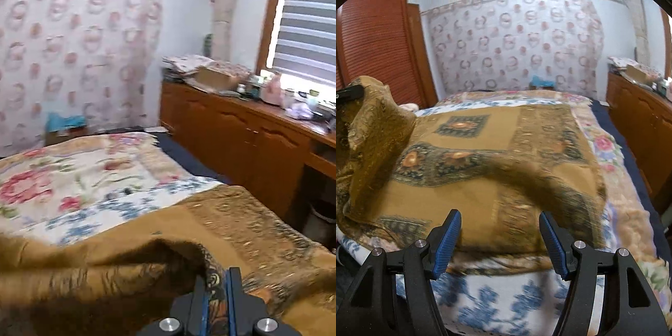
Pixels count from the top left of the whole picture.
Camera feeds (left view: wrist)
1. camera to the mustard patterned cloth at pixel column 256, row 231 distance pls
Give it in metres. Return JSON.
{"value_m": 0.366}
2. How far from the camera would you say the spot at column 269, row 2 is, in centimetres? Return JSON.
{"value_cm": 159.7}
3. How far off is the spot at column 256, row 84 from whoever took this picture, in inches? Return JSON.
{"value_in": 69.7}
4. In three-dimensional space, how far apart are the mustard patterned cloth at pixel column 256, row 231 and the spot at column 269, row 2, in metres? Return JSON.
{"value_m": 1.983}
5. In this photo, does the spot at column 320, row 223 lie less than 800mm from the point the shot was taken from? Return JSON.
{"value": false}
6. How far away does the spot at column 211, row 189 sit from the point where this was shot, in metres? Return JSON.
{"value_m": 0.481}
